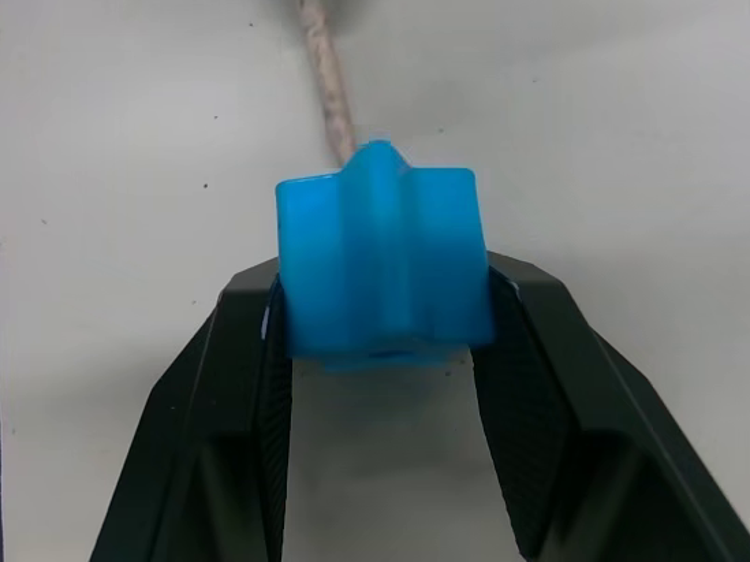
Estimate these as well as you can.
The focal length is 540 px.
1. Hey, how wide's the blue block? Report lengths in cm. Round it. Say it as you would aloud.
three centimetres
2. Compute the depth of the blue block in camera coordinates. Report lengths in cm. Round it. Say it as you would aloud.
seven centimetres
